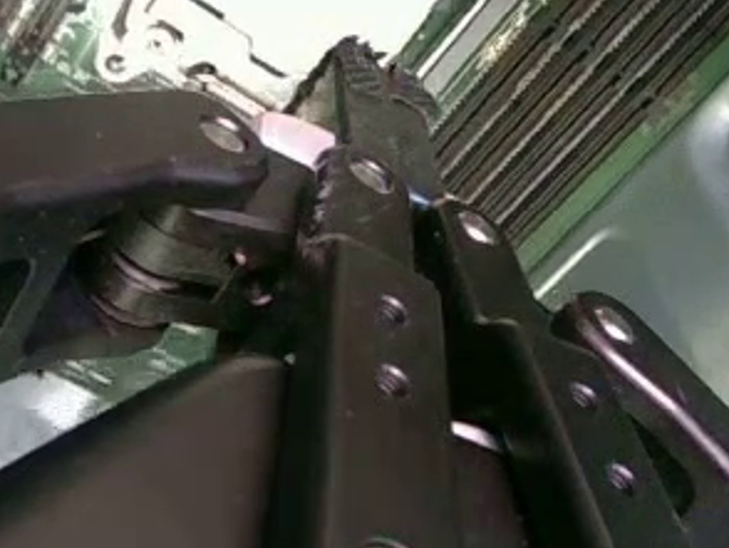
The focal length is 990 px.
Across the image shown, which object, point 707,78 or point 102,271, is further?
point 707,78

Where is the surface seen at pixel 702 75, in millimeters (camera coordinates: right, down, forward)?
(78, -46, 231)

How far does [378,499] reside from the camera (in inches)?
2.85

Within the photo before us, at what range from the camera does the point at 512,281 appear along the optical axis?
4.63 inches

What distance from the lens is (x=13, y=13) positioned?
0.212 metres

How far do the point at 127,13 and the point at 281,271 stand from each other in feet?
0.390

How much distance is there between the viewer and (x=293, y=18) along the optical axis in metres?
0.210

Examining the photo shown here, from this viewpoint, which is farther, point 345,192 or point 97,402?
point 97,402

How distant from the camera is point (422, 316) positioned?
0.317 ft

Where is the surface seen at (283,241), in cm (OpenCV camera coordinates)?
(-0.9, -0.4, 11.4)

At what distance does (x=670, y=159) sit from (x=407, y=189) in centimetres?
13.1

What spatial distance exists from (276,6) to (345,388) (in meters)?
0.145

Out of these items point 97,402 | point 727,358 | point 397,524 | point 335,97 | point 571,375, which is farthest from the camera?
point 97,402

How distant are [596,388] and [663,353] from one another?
25 mm

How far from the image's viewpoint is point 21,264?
9.2cm

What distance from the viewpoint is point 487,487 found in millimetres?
90

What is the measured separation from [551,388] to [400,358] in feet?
0.053

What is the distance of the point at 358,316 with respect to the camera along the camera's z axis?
9.1 cm

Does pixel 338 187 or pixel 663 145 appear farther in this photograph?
pixel 663 145

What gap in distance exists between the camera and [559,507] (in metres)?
0.085

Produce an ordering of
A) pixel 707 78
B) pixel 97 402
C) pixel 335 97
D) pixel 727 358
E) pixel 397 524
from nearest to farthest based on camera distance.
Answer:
pixel 397 524, pixel 335 97, pixel 727 358, pixel 707 78, pixel 97 402

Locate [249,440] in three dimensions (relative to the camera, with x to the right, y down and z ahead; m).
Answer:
(-0.009, 0.013, 0.081)
